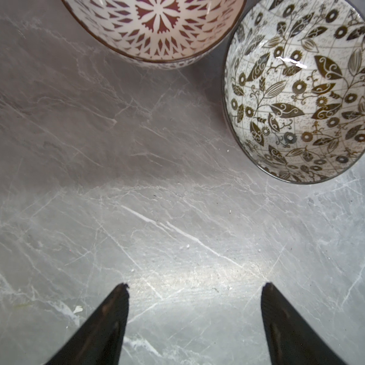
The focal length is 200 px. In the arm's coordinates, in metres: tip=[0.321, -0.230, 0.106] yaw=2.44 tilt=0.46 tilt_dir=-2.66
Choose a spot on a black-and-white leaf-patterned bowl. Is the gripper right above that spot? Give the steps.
Black-and-white leaf-patterned bowl: at (302, 94)
Going straight down, the gripper lands at: (178, 235)
Gap right in the image: about 0.108 m
Gap up in the image: about 0.115 m
Image right, in the arm's axes = (cos(yaw), sin(yaw)) = (cos(2.44), sin(2.44)) = (-0.764, 0.645)
Image up, in the arm's axes = (-sin(yaw), cos(yaw)) = (-0.645, -0.764)
Move = gap right * image right + gap up * image up = 0.108 * (-0.764, 0.645) + 0.115 * (-0.645, -0.764) = (-0.157, -0.018) m
New position = tip + move = (0.321, -0.230) + (-0.157, -0.018) = (0.164, -0.248) m
Length of the move = sqrt((-0.157)^2 + (-0.018)^2) = 0.158 m
Lined up (within 0.02 m)? 0.158 >= 0.02, so no
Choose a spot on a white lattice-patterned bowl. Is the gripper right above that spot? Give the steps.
White lattice-patterned bowl: at (154, 28)
Going straight down, the gripper lands at: (178, 235)
Gap right in the image: about -0.019 m
Gap up in the image: about 0.156 m
Image right, in the arm's axes = (cos(yaw), sin(yaw)) = (cos(2.44), sin(2.44)) = (-0.764, 0.645)
Image up, in the arm's axes = (-sin(yaw), cos(yaw)) = (-0.645, -0.764)
Move = gap right * image right + gap up * image up = -0.019 * (-0.764, 0.645) + 0.156 * (-0.645, -0.764) = (-0.086, -0.131) m
New position = tip + move = (0.321, -0.230) + (-0.086, -0.131) = (0.235, -0.361) m
Length of the move = sqrt((-0.086)^2 + (-0.131)^2) = 0.157 m
Lined up (within 0.02 m)? 0.157 >= 0.02, so no
